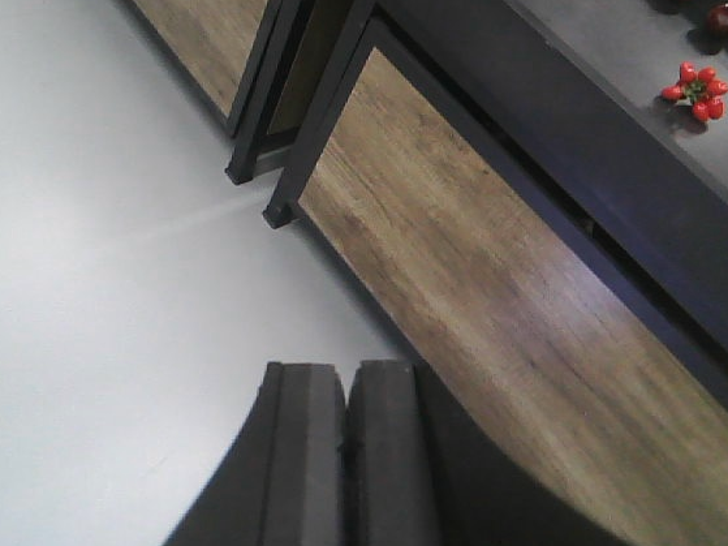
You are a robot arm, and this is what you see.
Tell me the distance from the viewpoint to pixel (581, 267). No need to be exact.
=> around 896 mm
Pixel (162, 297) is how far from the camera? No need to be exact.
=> around 1188 mm
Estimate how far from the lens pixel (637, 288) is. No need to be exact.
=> around 850 mm
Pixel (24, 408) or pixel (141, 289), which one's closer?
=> pixel (24, 408)
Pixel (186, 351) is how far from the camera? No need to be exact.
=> around 1149 mm
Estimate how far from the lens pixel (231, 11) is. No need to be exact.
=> around 1228 mm
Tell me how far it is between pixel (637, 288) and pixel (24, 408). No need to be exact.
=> around 900 mm
